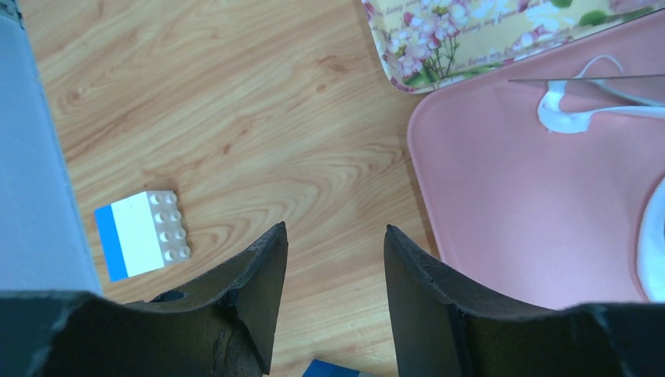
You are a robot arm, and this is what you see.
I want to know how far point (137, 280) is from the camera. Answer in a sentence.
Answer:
Measured from the camera, point (137, 280) is 31.6 centimeters away.
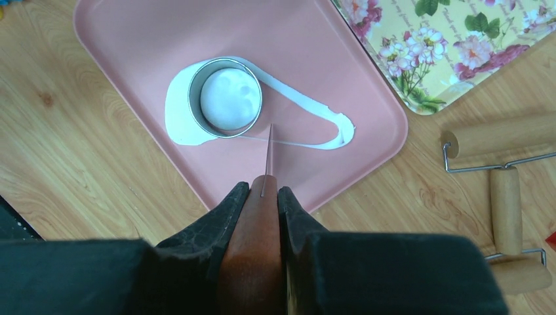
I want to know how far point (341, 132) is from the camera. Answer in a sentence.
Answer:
Measured from the camera, point (341, 132) is 29.2 centimeters away.
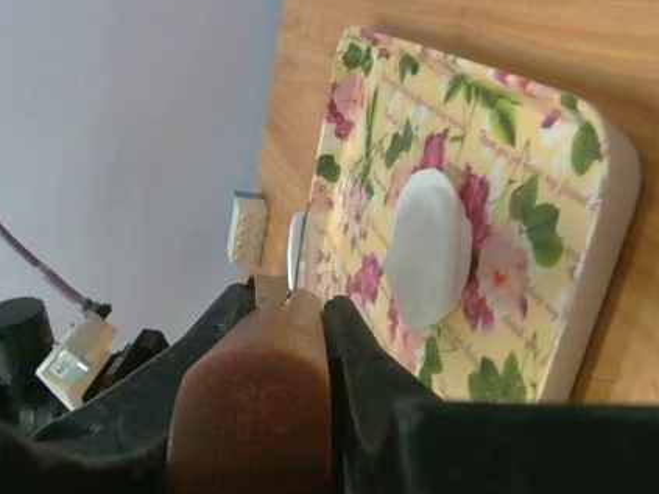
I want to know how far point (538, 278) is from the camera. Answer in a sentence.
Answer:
Measured from the camera, point (538, 278) is 22.2 centimeters away.
